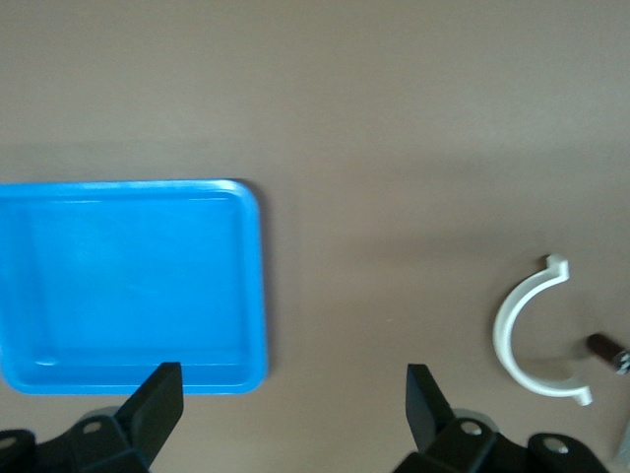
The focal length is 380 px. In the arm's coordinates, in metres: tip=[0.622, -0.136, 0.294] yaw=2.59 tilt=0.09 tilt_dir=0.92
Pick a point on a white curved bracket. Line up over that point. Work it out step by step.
White curved bracket: at (556, 273)
Going straight down, the gripper lands at: (311, 248)
Offset right in the image ≈ 0.287 m
Offset up in the image ≈ -0.031 m
Image right, in the arm's axes = (cos(yaw), sin(yaw)) = (cos(2.59), sin(2.59)) = (-0.852, 0.524)
Image up, in the arm's axes = (-sin(yaw), cos(yaw)) = (-0.524, -0.852)
Move = offset right × image right + offset up × image up = 0.287 × (-0.852, 0.524) + (-0.031) × (-0.524, -0.852) = (-0.228, 0.177) m
New position = tip + move = (0.622, -0.136) + (-0.228, 0.177) = (0.394, 0.041) m
Distance to move = √((-0.228)² + 0.177²) = 0.289 m
Lined up before moving (within 0.02 m)? 0.289 ≥ 0.02, so no
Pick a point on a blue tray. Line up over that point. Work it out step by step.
Blue tray: at (128, 276)
Going straight down, the gripper lands at: (311, 248)
Offset right in the image ≈ -0.228 m
Offset up in the image ≈ -0.031 m
Image right, in the arm's axes = (cos(yaw), sin(yaw)) = (cos(2.59), sin(2.59)) = (-0.852, 0.524)
Image up, in the arm's axes = (-sin(yaw), cos(yaw)) = (-0.524, -0.852)
Move = offset right × image right + offset up × image up = -0.228 × (-0.852, 0.524) + (-0.031) × (-0.524, -0.852) = (0.211, -0.093) m
New position = tip + move = (0.622, -0.136) + (0.211, -0.093) = (0.833, -0.229) m
Distance to move = √(0.211² + (-0.093)²) = 0.231 m
Lined up before moving (within 0.02 m)? 0.231 ≥ 0.02, so no
